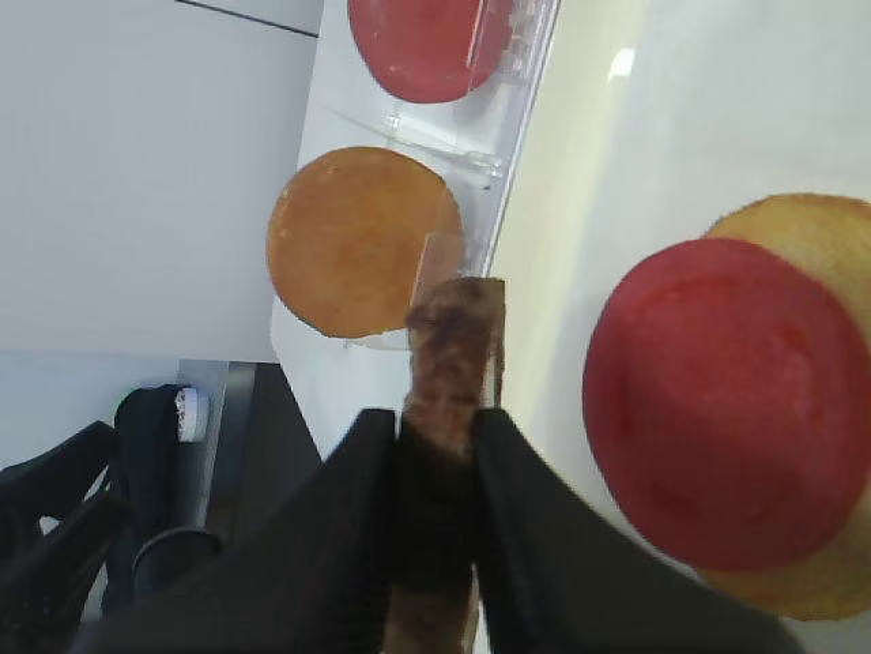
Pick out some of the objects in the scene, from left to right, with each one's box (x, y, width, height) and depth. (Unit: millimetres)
1. orange round disc: [268, 147, 193, 191], 310 mm
2. clear plastic tray: [299, 0, 260, 277], 348 mm
3. red round disc: [348, 0, 165, 104], 304 mm
4. red round disc: [582, 238, 289, 333], 160 mm
5. orange round disc: [700, 193, 171, 427], 150 mm

